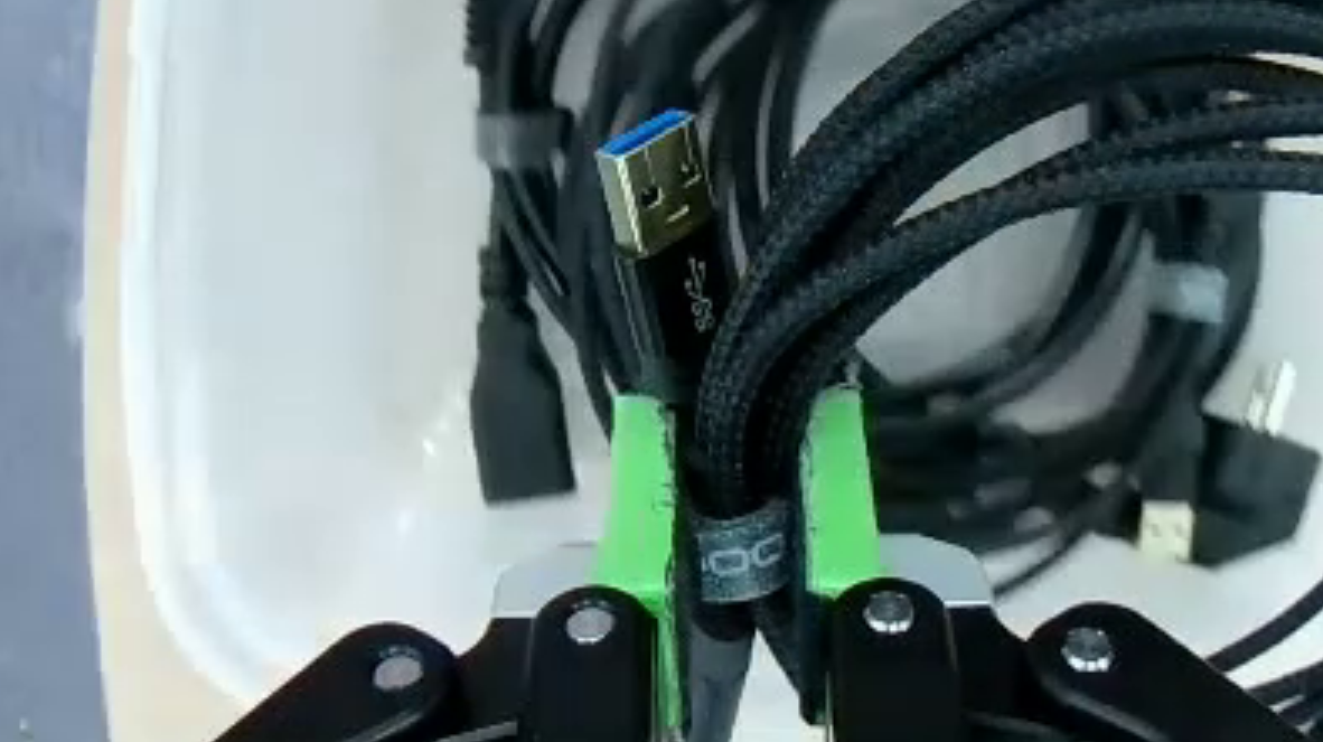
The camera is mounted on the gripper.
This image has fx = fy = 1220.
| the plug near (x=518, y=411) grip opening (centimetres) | 2 |
